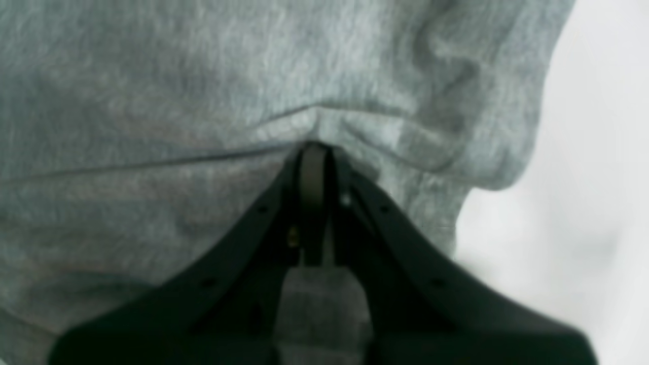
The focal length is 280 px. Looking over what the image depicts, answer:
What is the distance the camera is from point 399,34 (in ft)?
0.335

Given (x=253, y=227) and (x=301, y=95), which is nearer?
(x=253, y=227)

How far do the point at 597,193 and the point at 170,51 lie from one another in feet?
0.603

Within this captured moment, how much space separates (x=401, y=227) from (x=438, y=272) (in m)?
0.017

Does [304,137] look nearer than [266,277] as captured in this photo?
No

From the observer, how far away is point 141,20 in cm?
10.3

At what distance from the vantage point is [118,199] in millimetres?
116

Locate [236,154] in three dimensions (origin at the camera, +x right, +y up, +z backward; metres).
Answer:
(-0.036, 0.012, -0.113)

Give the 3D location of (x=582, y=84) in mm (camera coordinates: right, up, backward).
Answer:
(106, 40, -113)

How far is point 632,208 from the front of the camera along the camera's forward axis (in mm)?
115

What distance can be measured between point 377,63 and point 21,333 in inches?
7.67

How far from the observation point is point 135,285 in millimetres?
122

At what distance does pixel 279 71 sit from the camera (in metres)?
0.106

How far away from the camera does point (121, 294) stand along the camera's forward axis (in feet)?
0.401

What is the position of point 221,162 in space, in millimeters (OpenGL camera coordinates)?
(-42, 8, -113)

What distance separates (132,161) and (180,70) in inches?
1.66

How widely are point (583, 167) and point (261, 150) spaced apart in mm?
135

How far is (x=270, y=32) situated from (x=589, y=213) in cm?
15.2

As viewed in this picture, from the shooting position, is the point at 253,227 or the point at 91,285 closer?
the point at 253,227

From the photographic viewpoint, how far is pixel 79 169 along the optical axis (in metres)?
0.113

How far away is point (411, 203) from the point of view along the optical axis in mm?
110
